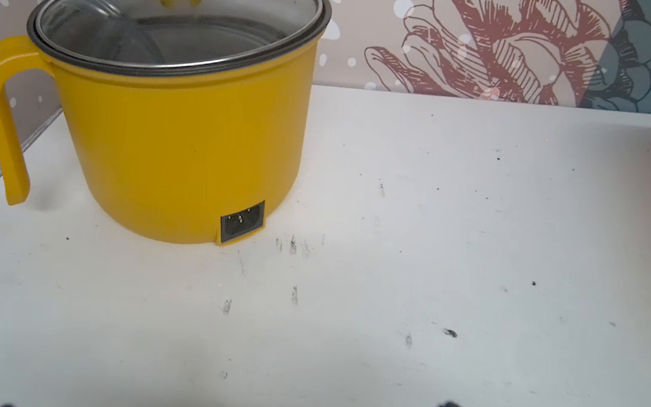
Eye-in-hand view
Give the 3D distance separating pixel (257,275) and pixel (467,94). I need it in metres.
It's about 0.338 metres.

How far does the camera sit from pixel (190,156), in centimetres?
20.5 centimetres, roughly.

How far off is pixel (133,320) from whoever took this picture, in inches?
I'd estimate 8.3 inches.

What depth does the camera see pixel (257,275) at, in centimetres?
Roughly 24.9 centimetres.

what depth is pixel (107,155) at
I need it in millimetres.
Its depth is about 206 millimetres.

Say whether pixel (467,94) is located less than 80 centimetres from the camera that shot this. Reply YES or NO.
YES.

